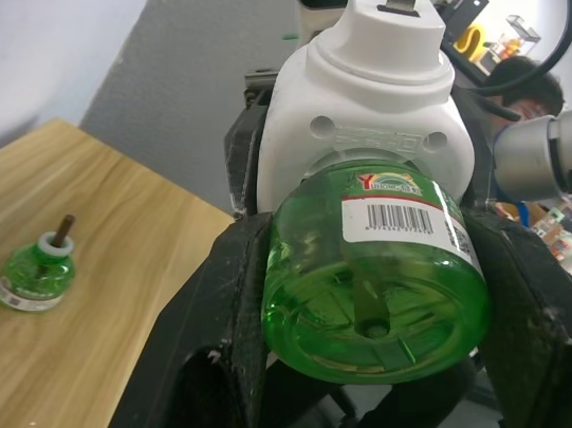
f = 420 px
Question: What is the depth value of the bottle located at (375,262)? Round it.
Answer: Roughly 7cm from the viewpoint.

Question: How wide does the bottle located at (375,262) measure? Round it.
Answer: About 4cm.

